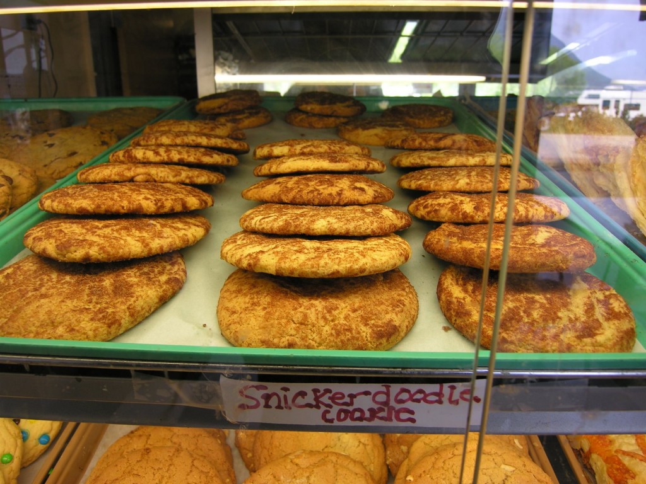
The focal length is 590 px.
(1) In the real world, how wide is the sugar-dusted cookie top @ x=312, y=316? Measure in centimetres. Format: JSON
Solution: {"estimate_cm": 11.0}
(2) What's the end-to-end length of the handwritten paper label? Measure in centimetres. Format: JSON
Solution: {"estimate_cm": 12.3}
(3) What's the overall length of the golden brown baked cookie @ x=540, y=312? Measure in centimetres. Format: JSON
Solution: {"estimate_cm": 10.7}
(4) Which is the more distant of the handwritten paper label and the sugar-dusted cookie top @ x=312, y=316? Format: JSON
Solution: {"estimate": "sugar-dusted cookie top"}
